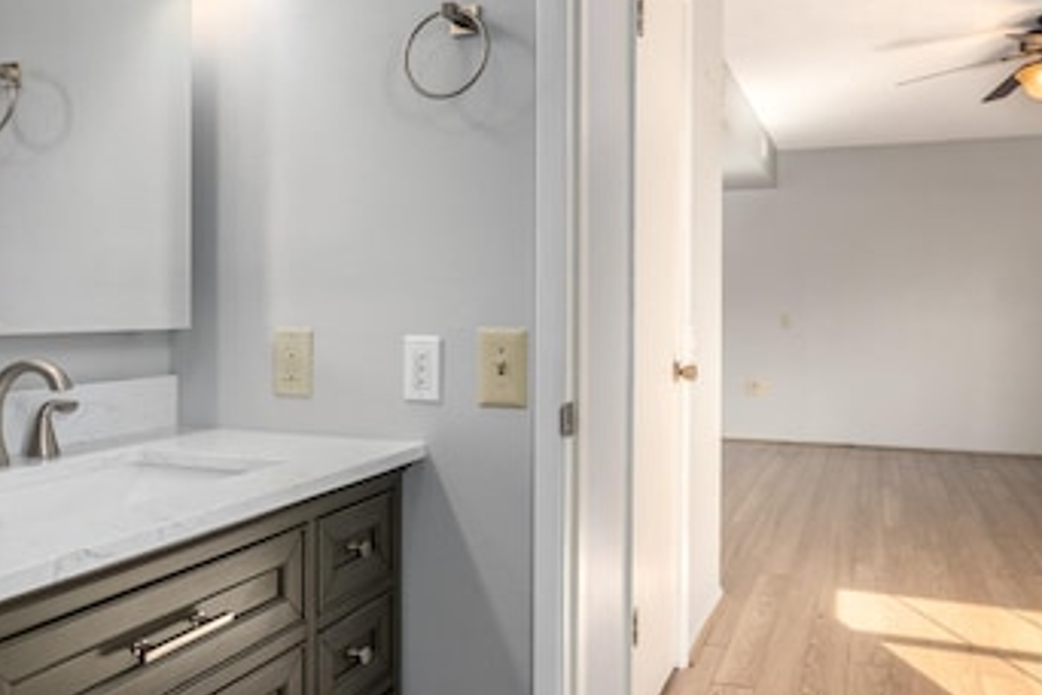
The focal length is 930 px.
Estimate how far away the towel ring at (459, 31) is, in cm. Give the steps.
Endpoints: (446, 1), (446, 101)
Physical span ~ 17.1 cm
Apparent span = 101 - 1 = 100 px
Depth = focal length * physical span / apparent span = 930 * 17.1 / 100 = 159.0 cm
